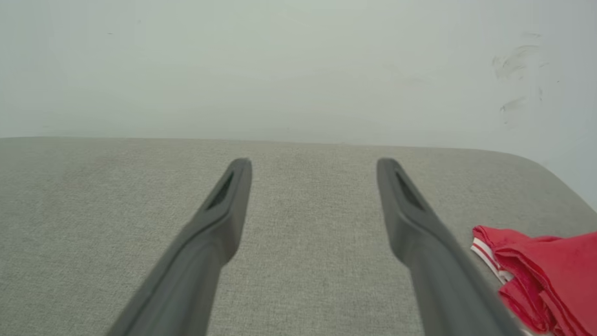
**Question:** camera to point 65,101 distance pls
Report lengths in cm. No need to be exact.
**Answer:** ~77 cm

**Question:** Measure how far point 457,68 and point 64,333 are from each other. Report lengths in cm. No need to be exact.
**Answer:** ~71 cm

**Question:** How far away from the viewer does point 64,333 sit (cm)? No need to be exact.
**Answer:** ~26 cm

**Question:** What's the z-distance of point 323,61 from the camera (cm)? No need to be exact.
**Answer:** ~64 cm

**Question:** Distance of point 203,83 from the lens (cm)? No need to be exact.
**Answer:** ~69 cm

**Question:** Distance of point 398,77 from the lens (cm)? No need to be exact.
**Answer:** ~64 cm

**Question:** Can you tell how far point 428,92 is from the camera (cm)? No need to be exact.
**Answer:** ~65 cm

